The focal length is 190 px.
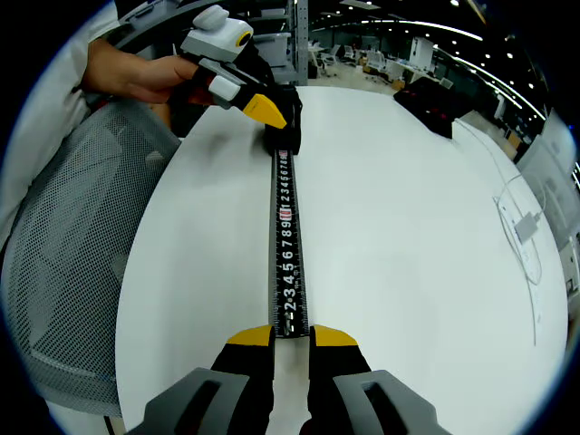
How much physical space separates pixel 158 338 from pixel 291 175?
209mm

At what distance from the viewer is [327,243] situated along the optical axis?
6.55 inches

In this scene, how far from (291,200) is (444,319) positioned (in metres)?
0.189

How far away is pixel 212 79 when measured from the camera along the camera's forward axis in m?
0.151

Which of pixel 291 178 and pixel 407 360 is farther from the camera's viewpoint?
pixel 291 178

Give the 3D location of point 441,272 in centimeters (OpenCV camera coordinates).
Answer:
(14.9, 4.1, 14.6)

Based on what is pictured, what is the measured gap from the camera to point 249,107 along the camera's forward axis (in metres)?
0.174

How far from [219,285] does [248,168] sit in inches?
5.72

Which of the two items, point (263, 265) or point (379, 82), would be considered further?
point (379, 82)

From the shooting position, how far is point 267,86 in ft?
0.638

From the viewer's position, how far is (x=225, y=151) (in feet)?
0.810

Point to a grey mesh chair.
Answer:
(68,255)

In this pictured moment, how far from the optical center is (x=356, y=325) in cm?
12.8

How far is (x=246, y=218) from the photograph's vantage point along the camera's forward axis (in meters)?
0.182

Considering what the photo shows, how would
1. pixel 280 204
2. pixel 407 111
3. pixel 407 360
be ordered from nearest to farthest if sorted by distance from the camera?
1. pixel 407 360
2. pixel 280 204
3. pixel 407 111

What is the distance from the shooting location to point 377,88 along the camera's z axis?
245.5cm

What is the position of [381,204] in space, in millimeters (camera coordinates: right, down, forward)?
(95, -29, 190)

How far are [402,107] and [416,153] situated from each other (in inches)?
10.21
